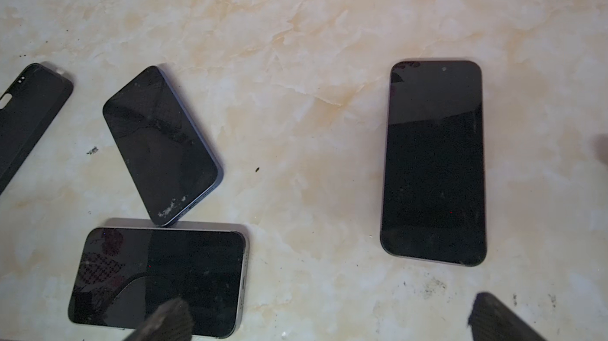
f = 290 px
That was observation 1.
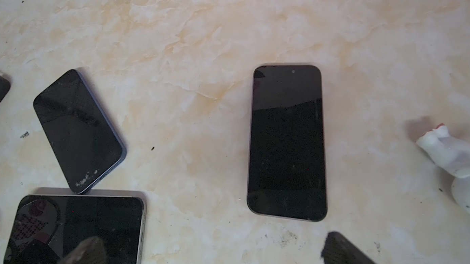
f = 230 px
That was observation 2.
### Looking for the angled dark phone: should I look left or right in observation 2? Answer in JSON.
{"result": "left"}

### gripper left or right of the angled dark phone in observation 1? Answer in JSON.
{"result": "left"}

